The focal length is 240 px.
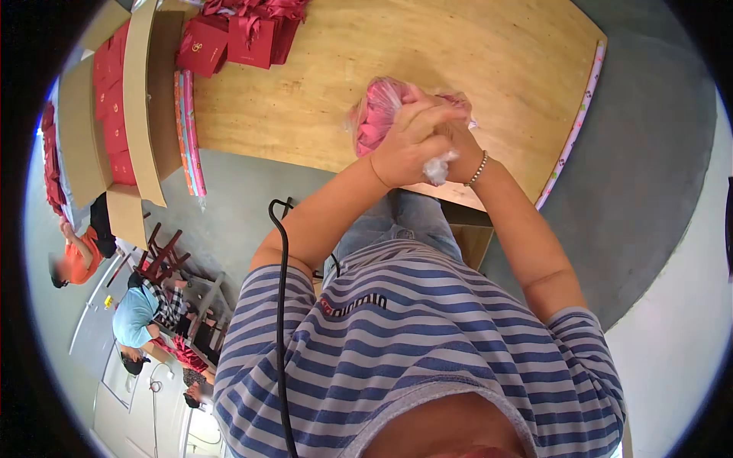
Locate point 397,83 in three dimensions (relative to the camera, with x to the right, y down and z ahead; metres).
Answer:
(0.014, -0.214, 0.297)

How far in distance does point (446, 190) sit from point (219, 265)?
1930 millimetres

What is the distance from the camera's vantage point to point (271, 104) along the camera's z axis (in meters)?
0.528

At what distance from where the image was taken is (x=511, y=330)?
0.183 m

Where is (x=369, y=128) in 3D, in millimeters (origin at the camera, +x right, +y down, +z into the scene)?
(-29, -155, 339)

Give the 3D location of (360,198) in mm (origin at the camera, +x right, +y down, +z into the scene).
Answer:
(-36, -41, 304)

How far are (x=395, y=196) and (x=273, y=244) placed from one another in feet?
1.657

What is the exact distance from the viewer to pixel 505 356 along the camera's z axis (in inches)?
6.24

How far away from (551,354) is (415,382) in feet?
0.431

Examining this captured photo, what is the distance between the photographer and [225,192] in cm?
124.2

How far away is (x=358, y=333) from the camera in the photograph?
0.564 feet

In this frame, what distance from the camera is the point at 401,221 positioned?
712 mm

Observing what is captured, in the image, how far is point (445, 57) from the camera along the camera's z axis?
1.508 feet

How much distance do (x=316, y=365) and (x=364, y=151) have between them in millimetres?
313

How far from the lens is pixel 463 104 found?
12.33 inches

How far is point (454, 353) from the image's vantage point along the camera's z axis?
0.158 meters

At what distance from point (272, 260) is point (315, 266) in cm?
6.3
